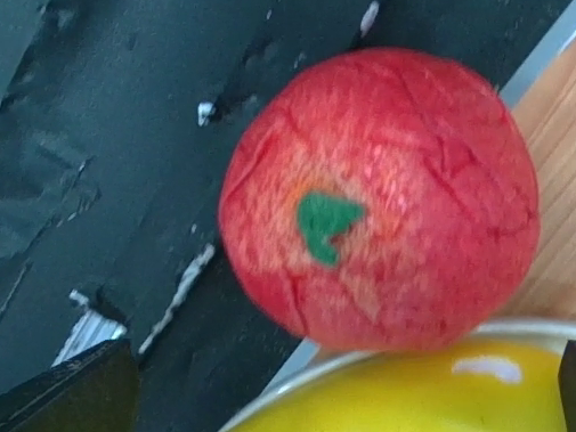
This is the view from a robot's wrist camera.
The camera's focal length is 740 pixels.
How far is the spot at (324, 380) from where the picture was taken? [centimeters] approximately 18.7 cm
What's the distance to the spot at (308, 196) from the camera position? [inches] approximately 5.2 in
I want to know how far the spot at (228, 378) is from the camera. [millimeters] approximately 212 mm
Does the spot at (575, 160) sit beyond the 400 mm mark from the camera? no
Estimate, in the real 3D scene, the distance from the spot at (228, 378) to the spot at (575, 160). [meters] approximately 0.113 m
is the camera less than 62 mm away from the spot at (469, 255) no
